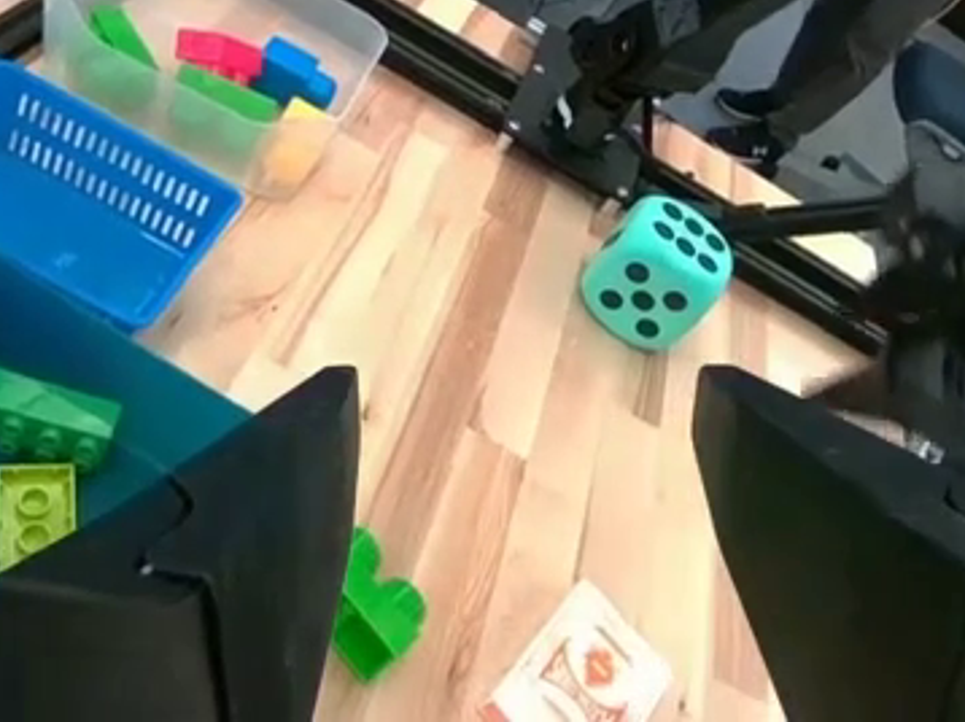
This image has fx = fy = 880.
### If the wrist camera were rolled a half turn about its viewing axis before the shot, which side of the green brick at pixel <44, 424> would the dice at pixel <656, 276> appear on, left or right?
left

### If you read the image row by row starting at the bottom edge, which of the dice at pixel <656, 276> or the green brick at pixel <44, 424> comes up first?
the green brick

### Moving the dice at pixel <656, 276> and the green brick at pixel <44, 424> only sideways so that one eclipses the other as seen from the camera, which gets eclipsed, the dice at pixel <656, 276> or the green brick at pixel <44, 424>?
the dice

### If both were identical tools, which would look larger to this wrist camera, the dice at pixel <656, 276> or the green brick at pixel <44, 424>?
the green brick

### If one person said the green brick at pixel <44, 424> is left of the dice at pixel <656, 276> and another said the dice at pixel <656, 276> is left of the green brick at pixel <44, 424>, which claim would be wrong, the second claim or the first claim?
the second claim

